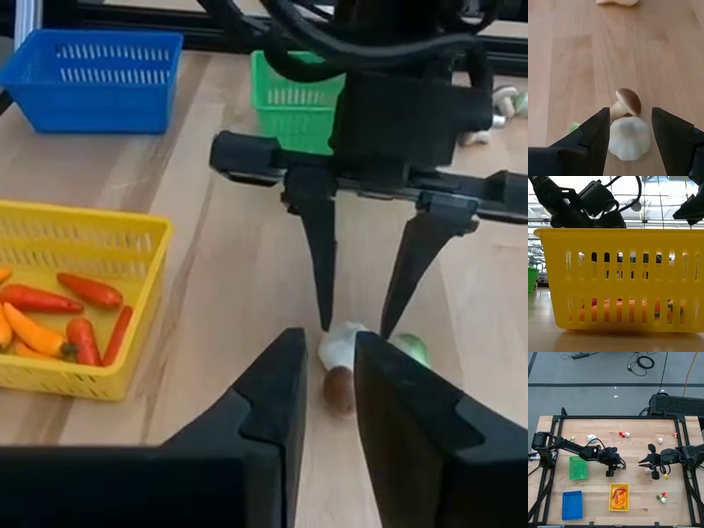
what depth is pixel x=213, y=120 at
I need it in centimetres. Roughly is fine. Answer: 49
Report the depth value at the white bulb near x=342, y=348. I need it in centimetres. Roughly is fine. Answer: 28
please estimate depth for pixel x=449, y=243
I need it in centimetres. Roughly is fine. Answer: 38
